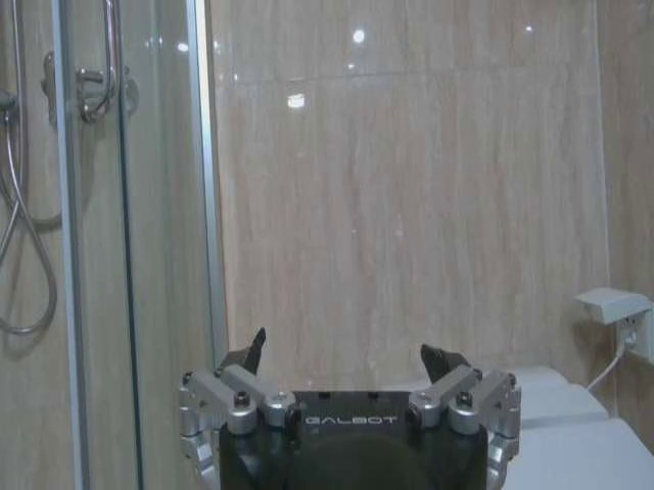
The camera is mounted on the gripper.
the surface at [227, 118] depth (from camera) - 90.4 centimetres
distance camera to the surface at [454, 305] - 89.8 centimetres
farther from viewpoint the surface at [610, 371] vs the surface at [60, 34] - the surface at [610, 371]
